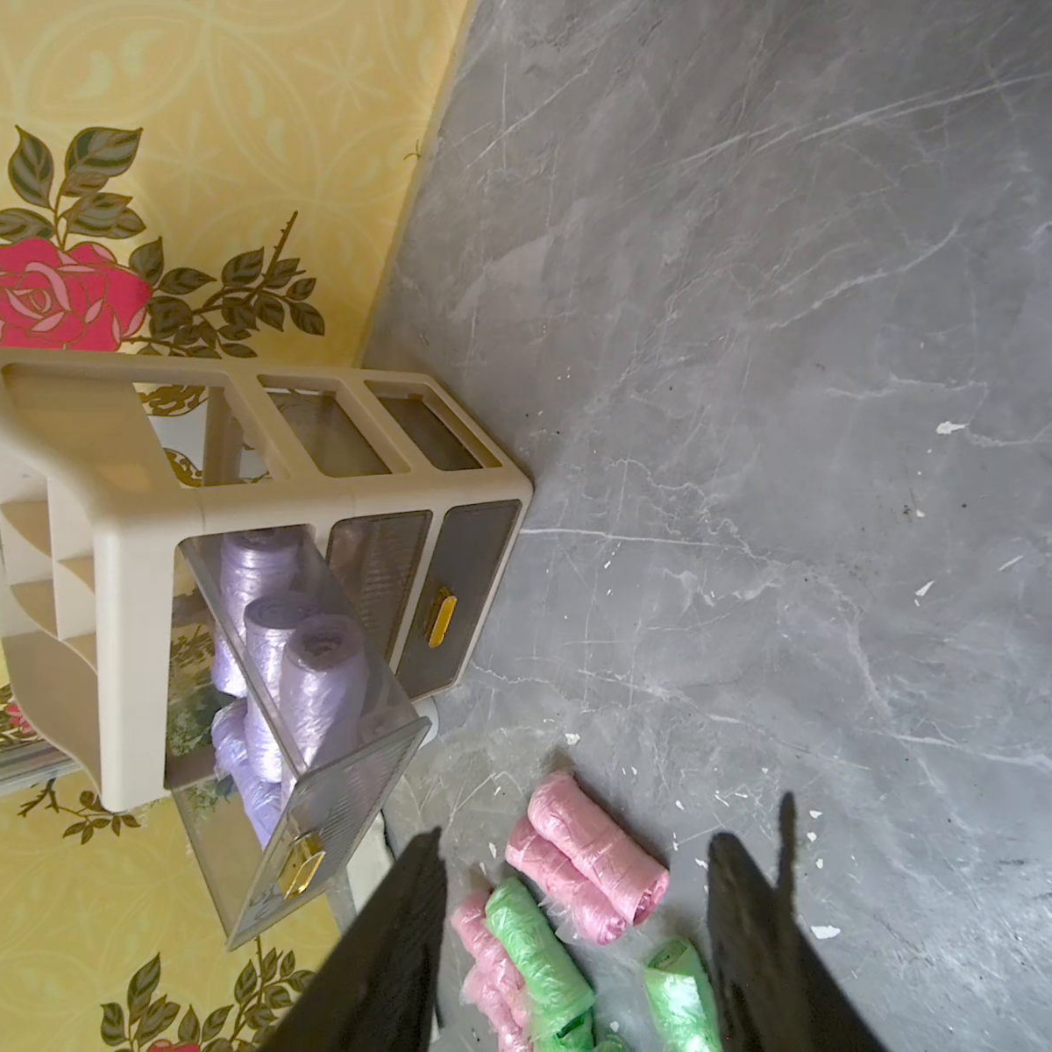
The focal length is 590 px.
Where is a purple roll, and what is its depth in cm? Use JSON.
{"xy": [323, 670], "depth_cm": 27.3}
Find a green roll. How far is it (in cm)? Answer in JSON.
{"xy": [674, 977], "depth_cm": 35.4}
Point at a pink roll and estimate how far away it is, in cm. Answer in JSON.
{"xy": [563, 813], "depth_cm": 41.5}
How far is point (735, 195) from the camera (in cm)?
30.9
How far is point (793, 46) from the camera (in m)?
0.281
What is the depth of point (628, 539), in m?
0.384
